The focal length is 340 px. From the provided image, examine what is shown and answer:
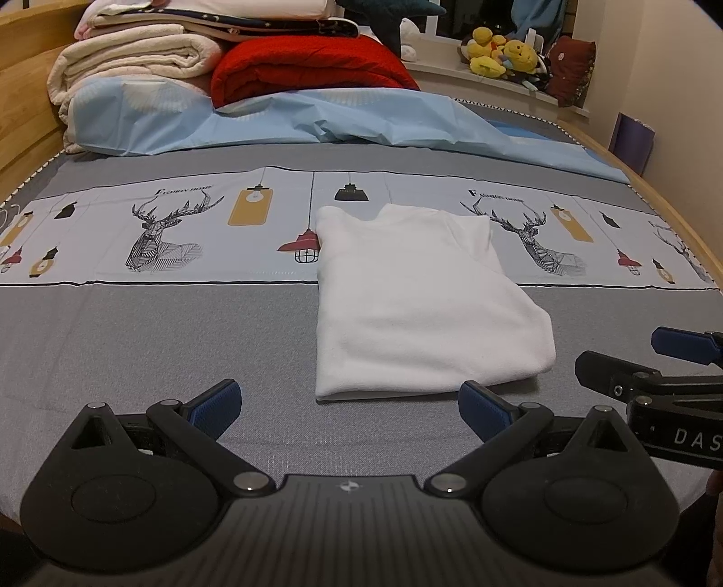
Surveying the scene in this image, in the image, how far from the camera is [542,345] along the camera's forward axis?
29.3 cm

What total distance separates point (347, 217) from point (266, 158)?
0.346m

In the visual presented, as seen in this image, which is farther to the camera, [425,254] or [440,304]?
[425,254]

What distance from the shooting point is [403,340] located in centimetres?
31.1

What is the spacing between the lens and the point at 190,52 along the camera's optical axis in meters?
0.658

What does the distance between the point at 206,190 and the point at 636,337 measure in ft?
2.543

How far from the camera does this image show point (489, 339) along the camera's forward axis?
0.310 metres

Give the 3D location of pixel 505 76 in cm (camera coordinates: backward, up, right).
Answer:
(-118.0, 104.3, 70.6)

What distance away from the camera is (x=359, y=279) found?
0.351 metres

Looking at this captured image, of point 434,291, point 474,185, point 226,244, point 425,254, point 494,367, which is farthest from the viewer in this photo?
point 474,185

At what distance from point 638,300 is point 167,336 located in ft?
2.357

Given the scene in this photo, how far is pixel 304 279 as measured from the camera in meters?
0.413

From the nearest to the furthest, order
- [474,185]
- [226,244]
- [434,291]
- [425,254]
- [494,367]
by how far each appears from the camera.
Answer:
[494,367]
[434,291]
[425,254]
[226,244]
[474,185]

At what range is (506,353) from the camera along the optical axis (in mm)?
300

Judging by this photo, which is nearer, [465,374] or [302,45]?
[465,374]

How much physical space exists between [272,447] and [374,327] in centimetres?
14.4

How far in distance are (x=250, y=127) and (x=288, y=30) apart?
0.328 meters

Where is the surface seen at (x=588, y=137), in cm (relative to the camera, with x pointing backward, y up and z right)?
(-107.8, 72.6, 103.6)

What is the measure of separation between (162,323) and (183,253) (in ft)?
0.432

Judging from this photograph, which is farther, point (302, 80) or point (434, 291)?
point (302, 80)

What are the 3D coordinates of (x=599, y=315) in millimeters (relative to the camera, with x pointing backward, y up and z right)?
(-400, -20, 364)

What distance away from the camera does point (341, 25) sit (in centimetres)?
71.3

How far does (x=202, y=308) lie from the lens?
0.369m
